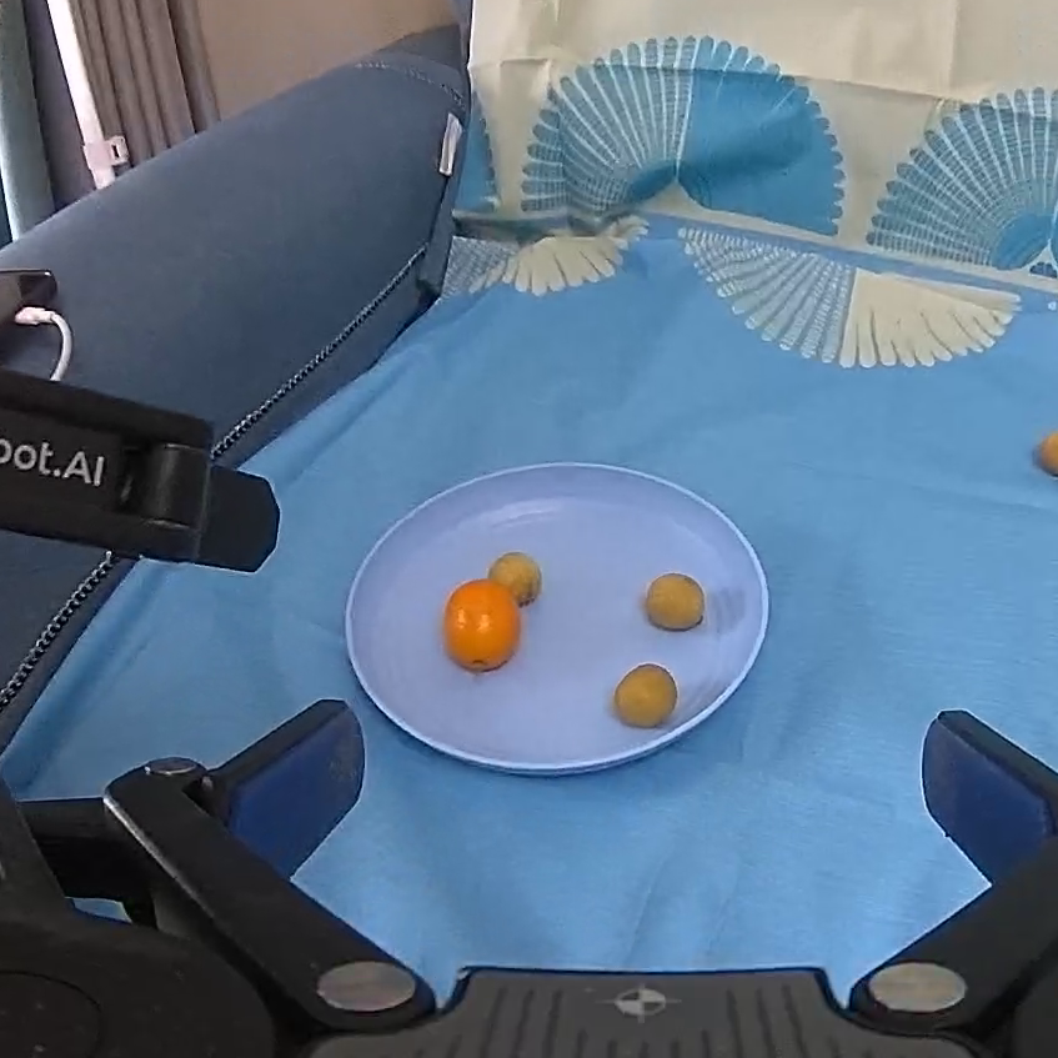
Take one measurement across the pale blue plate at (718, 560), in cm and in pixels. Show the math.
Physical size ≈ 19.4 cm
Edges: (345, 620), (768, 620)
Apparent size = 768 - 345 = 423 px
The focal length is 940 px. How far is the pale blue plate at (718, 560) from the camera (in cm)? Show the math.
Distance = focal length · physical size / apparent size = 940 · 19.4 / 423 = 43.1 cm
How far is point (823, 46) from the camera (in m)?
0.628
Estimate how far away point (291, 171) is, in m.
0.576
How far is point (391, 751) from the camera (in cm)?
37.6
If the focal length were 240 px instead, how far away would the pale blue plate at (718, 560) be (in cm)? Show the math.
Distance = focal length · physical size / apparent size = 240 · 19.4 / 423 = 11.0 cm
